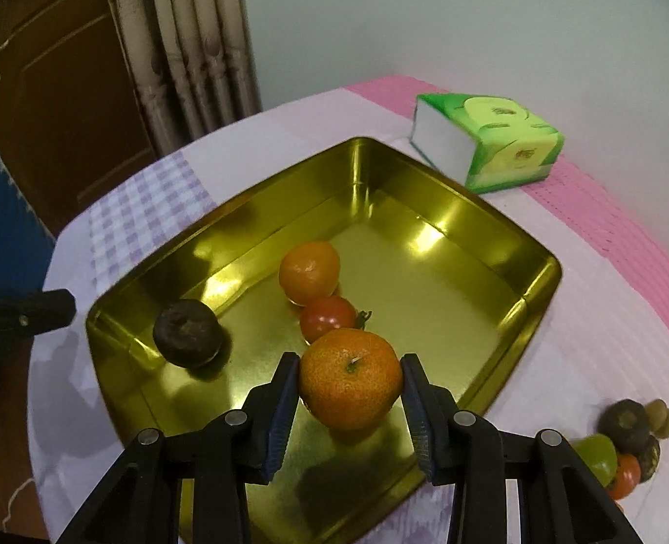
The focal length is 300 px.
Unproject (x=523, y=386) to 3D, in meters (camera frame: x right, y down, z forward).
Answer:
(0.117, 0.070, 0.150)

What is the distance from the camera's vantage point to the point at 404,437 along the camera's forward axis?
14.0 cm

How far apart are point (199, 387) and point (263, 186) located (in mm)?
132

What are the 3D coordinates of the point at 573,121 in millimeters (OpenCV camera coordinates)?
(308, -202, 263)

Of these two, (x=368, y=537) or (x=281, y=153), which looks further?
(x=281, y=153)

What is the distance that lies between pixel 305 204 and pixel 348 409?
166mm

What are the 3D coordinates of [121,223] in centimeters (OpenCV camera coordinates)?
(-21.9, -5.2, 24.9)

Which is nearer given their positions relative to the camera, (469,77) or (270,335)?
(270,335)

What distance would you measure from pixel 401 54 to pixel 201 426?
0.592 meters

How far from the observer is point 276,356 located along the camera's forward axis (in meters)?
0.170

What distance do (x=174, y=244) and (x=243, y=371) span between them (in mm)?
87

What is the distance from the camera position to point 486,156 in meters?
0.210

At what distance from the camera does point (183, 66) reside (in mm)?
703

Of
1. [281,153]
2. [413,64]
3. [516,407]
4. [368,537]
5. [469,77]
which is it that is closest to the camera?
[368,537]

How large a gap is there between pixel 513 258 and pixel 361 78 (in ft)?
1.820

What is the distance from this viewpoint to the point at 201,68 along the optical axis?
75.8cm

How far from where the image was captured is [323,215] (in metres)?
0.232

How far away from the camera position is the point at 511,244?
0.168m

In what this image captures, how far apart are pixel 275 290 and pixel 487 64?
42.8 centimetres

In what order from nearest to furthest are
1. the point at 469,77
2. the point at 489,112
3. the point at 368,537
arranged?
1. the point at 368,537
2. the point at 489,112
3. the point at 469,77

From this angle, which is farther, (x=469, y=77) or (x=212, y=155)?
(x=469, y=77)

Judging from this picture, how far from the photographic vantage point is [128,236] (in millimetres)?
237

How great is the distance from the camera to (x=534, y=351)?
6.37 inches
